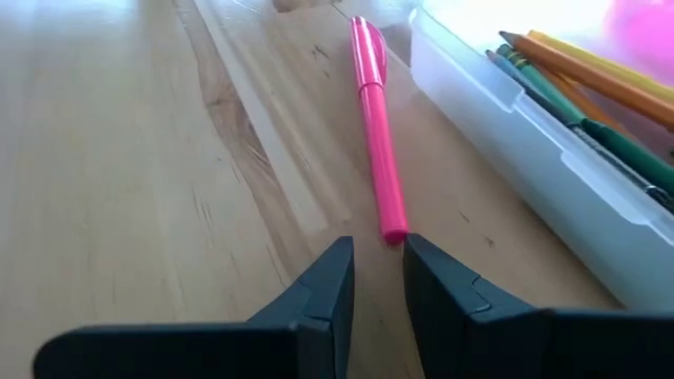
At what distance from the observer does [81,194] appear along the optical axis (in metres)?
0.108

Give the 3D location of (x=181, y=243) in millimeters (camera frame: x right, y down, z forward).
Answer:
(-47, 15, 99)

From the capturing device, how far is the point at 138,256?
0.096 metres

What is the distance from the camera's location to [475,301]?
63 mm

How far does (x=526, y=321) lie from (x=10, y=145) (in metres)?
0.161

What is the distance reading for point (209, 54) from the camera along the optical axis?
0.508ft

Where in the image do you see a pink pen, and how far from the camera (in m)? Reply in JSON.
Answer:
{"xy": [375, 125], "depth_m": 0.118}

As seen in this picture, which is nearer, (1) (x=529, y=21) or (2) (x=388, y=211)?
(2) (x=388, y=211)

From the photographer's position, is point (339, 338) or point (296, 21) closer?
point (339, 338)

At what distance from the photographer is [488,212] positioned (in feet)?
0.364

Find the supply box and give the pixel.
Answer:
(527, 137)

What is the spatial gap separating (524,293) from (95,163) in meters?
0.141

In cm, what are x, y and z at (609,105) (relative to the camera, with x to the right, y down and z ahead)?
(10.7, -3.4, 13.7)

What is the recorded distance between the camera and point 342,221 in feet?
0.347

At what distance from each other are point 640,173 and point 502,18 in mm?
115

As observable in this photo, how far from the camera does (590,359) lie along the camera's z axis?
1.44 inches

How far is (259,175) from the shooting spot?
115mm

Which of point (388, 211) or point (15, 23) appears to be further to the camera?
point (15, 23)

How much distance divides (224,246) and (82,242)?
1.61 inches
